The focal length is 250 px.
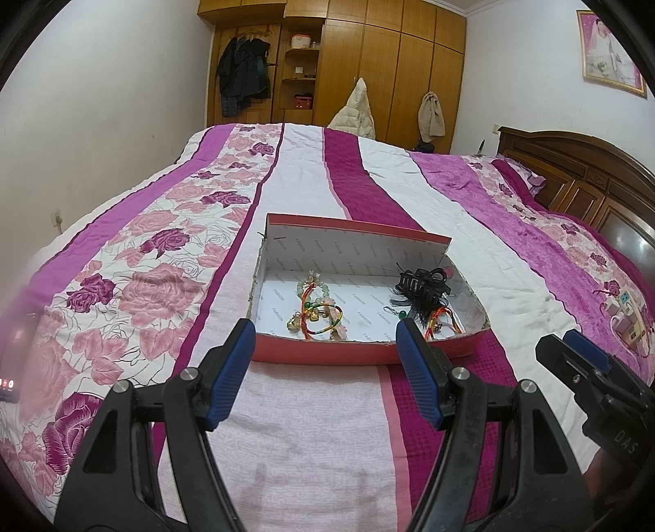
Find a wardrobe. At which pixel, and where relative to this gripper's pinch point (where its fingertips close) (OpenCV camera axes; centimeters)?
[368, 66], offset (45.7, -199.8, 181.8)

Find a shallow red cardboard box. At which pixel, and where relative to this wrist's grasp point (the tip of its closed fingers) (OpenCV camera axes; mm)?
(327, 352), offset (4, 50, 90)

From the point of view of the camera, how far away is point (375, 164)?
1067 mm

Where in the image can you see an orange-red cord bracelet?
(440, 323)

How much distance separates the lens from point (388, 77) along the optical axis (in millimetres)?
2014

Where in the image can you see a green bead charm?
(401, 314)

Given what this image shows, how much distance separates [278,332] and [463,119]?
114.73 inches

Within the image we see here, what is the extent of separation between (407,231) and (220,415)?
32.4 cm

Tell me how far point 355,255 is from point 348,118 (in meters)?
2.282

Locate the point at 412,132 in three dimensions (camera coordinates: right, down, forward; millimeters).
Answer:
(964, -1390, 2351)

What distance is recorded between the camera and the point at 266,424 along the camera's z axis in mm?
176

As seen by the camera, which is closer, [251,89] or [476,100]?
[476,100]

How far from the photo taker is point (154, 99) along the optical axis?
147.0cm

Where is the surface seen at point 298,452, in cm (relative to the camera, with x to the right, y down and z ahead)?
(-2.0, 15.4, 15.9)

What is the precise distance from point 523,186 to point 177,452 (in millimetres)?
1745

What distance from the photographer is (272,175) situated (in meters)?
0.767

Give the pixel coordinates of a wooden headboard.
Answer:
(581,180)

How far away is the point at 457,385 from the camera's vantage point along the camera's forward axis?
6.4cm

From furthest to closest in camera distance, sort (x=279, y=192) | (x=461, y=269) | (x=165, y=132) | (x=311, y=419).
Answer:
(x=165, y=132) > (x=279, y=192) > (x=461, y=269) > (x=311, y=419)

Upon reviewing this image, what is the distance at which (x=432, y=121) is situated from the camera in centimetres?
220.1

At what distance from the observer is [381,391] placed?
0.218m

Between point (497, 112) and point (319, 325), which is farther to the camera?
point (497, 112)
